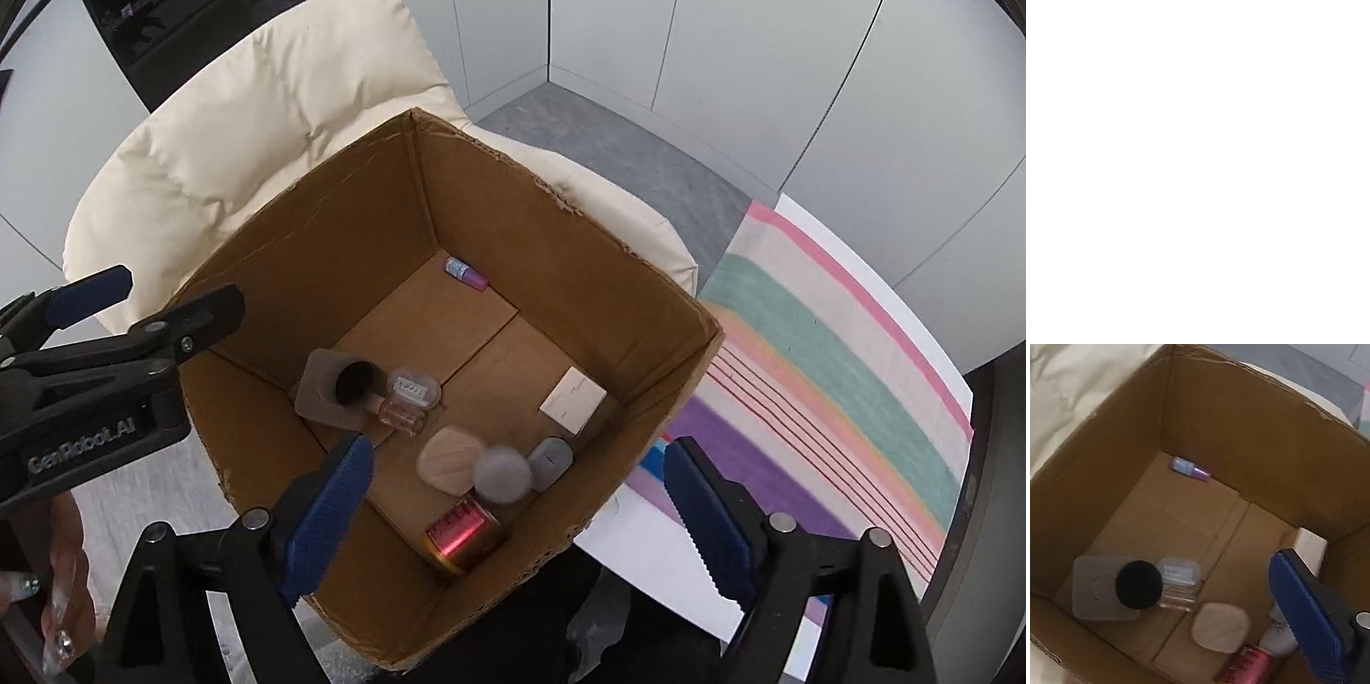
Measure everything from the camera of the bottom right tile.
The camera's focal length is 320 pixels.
Quick sanity check: the black-headed brush near (1140, 585) more than 30 inches out from the camera? Return JSON.
=> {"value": false}
In terms of depth, which comes first from the camera: the small purple bottle near (1191, 470) or the red can near (1246, 668)? Return JSON.
=> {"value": "red can"}
How much distance lies between the spot at pixel (1351, 526) and the small purple bottle near (1191, 470), point to point in inches? Return JSON.
=> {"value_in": 9.0}
Tell me by how much the beige puff near (1222, 626) is farther from the camera than the open cardboard box near (1253, 429). I need it in inches. Return JSON.
=> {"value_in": 2.0}
